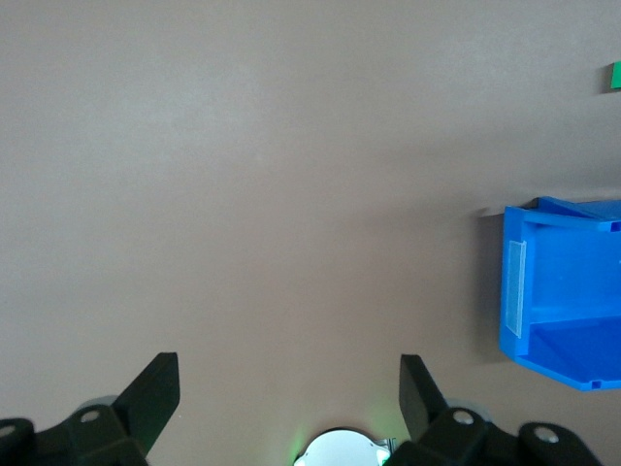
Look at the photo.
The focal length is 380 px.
1. Depth estimate for the spot at (268, 130), please. (Unit: inches)
21.8 inches
2. Range to the spot at (530, 373)? (Unit: inches)
25.7 inches
3. Between the spot at (460, 147) and the spot at (268, 130), what's the distance? (Unit: inches)
11.3 inches
4. depth of the spot at (394, 30)
(Unit: inches)
20.6 inches
